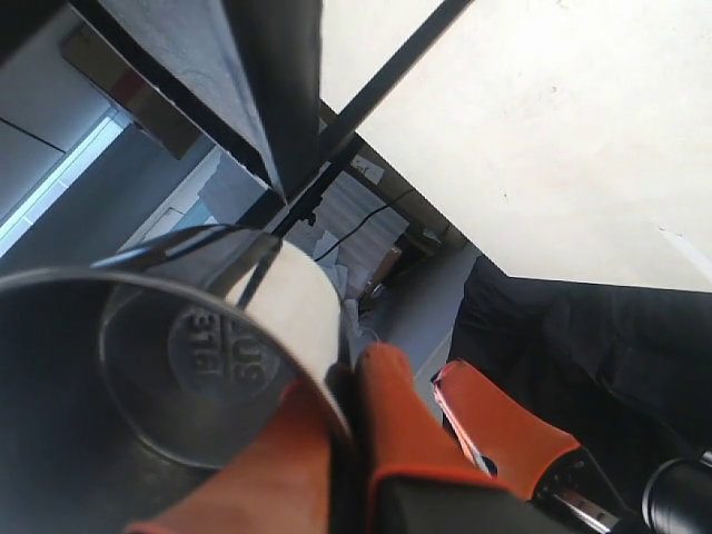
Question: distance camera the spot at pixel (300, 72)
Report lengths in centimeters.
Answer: 13.1 cm.

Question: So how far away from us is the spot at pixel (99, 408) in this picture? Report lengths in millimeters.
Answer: 138 mm.

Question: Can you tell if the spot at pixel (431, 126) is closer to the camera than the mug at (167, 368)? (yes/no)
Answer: No.

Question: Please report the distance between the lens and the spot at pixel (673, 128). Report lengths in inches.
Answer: 12.1 in.

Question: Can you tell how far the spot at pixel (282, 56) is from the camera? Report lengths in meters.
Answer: 0.114 m.

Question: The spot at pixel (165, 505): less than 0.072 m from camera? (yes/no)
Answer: No.

